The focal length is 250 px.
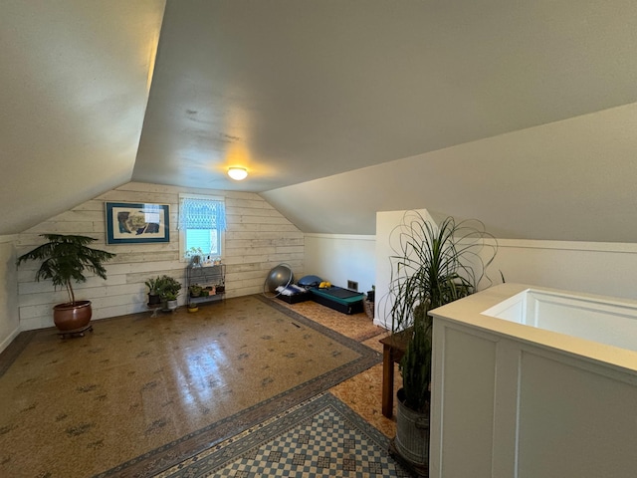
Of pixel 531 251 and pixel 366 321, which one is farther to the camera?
pixel 366 321

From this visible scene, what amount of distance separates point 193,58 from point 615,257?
336cm

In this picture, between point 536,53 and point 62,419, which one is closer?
point 536,53

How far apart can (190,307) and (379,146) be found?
3974 millimetres

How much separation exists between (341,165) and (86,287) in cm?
408

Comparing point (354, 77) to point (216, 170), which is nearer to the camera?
point (354, 77)

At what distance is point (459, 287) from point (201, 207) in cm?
437

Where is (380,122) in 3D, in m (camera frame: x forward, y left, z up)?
(1.70, -0.42, 0.78)

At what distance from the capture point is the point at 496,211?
8.02 feet

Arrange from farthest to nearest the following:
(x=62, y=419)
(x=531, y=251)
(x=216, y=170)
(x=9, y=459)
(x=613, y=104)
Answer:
(x=216, y=170) → (x=531, y=251) → (x=62, y=419) → (x=9, y=459) → (x=613, y=104)

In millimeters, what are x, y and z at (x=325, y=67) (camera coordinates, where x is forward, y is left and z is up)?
(1145, -34, 781)

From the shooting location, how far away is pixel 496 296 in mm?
1480

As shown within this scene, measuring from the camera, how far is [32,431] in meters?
1.74

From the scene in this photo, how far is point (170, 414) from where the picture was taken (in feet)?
6.33

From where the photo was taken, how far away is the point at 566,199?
196cm

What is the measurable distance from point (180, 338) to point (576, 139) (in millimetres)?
4220

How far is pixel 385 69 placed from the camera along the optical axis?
1150mm

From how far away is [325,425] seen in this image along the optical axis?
1.82m

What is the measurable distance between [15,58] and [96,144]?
124 cm

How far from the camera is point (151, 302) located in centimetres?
394

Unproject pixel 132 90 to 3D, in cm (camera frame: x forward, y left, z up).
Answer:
(125, 92, 74)

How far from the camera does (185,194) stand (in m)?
4.44

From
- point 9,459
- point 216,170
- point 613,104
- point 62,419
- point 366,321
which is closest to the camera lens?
point 613,104
